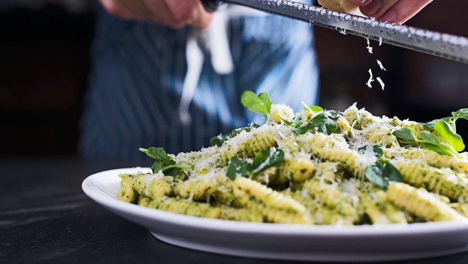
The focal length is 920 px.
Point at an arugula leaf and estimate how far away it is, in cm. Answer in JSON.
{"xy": [424, 141], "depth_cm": 62.2}
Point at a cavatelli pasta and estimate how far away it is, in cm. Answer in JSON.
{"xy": [422, 203], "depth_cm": 53.5}
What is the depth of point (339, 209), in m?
0.53
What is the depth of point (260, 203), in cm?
54.4
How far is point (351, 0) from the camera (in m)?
0.71
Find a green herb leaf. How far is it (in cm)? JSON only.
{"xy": [256, 164], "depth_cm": 57.8}
